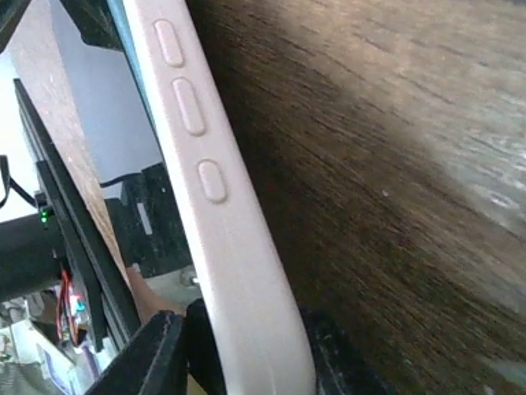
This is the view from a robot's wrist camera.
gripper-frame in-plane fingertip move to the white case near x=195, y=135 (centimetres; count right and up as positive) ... -0.7, 3.8
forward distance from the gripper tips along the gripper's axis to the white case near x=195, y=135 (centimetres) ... 0.6
